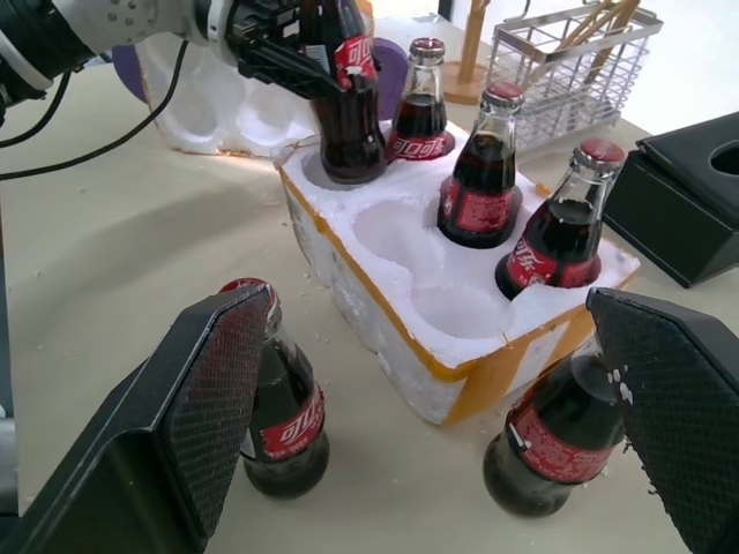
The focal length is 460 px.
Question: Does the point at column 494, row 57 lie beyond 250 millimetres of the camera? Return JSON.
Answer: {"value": true}

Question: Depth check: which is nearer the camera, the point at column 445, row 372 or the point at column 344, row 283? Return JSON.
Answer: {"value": "point at column 445, row 372"}

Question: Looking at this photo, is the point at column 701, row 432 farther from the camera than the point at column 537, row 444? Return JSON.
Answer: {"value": false}

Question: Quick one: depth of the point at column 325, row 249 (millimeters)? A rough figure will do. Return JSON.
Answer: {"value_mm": 357}

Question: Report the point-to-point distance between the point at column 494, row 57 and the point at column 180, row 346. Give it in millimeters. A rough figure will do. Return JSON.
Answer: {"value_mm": 563}

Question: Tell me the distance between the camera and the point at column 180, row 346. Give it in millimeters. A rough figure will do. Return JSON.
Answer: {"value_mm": 70}

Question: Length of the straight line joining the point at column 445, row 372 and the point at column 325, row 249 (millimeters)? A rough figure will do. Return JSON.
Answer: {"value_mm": 149}

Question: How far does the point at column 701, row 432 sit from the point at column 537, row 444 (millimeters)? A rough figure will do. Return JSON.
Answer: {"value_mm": 185}

